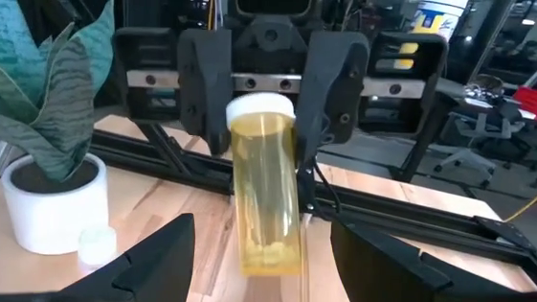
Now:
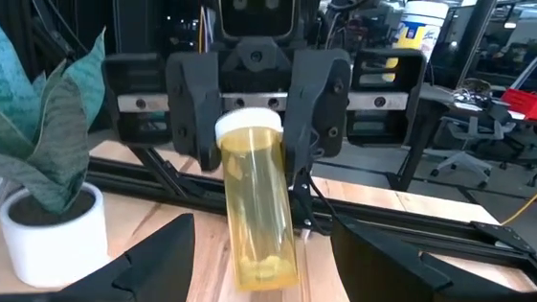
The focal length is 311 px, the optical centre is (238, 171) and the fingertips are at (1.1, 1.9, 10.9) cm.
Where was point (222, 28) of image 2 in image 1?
[236, 4]
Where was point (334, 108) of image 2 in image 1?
[348, 94]
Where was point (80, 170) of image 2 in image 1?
[84, 139]
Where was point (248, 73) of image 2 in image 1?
[261, 52]
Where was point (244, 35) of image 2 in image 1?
[259, 12]
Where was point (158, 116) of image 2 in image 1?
[167, 93]
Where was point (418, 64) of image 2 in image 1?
[439, 51]
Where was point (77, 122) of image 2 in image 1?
[83, 88]
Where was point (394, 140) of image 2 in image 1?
[406, 129]
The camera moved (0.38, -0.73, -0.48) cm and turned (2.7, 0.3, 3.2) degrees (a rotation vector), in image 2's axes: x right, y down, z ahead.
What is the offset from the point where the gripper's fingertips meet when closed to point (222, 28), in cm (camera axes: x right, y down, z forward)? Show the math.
In image 1: (236, 4)
Lens distortion: small
Corrected for the turn = (236, 4) rotated by (-2.7, -0.3, -3.2) degrees = (226, 23)
Parallax in y = 23 - 28 = -5 px, too small to triangulate
Estimated depth ~ 19.1 cm
Right of the camera = (x - centre x) * depth / focal length = (222 - 238) * 19.1 / 311 = -1.0 cm
Down from the camera = (y - centre y) * depth / focal length = (28 - 171) * 19.1 / 311 = -8.8 cm
Offset = (right, down, depth) - fingertips = (-1.0, -8.8, 19.1) - (1.1, 1.9, 10.9) = (-2.1, -10.7, 8.2) cm
Between the fingers? no
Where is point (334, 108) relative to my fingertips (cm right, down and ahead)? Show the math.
In image 1: (348, 94)
Lens distortion: small
Corrected for the turn = (348, 94) rotated by (-2.7, -0.3, -3.2) degrees = (341, 104)
Parallax in x = 341 - 334 = 7 px, too small to triangulate
Estimated depth ~ 17.1 cm
Right of the camera = (x - centre x) * depth / focal length = (334 - 238) * 17.1 / 311 = 5.3 cm
Down from the camera = (y - centre y) * depth / focal length = (108 - 171) * 17.1 / 311 = -3.5 cm
Offset = (right, down, depth) - fingertips = (5.3, -3.5, 17.1) - (1.1, 1.9, 10.9) = (4.2, -5.4, 6.2) cm
Between the fingers? no
